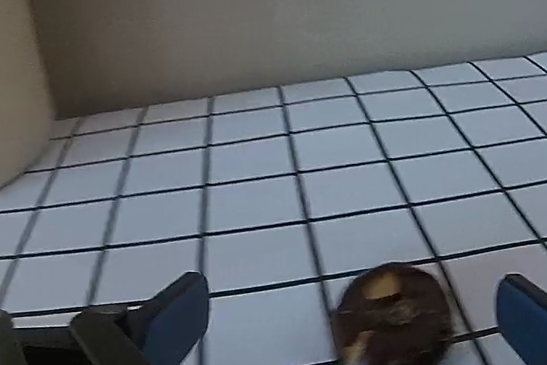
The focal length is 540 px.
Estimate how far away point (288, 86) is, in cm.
36.6
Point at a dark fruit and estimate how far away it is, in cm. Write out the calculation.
Position in the image: (395, 324)
Edge pixels: (334, 339), (451, 310)
Apparent span = √((451 - 334)² + (339 - 310)²) = 121 px
True span ≈ 3.8 cm
Depth = focal length · true span / apparent span = 540 · 3.8 / 121 = 17.0 cm
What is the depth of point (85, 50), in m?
0.34
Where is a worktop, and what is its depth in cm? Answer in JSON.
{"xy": [427, 152], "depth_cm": 28.7}
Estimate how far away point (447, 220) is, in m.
0.24
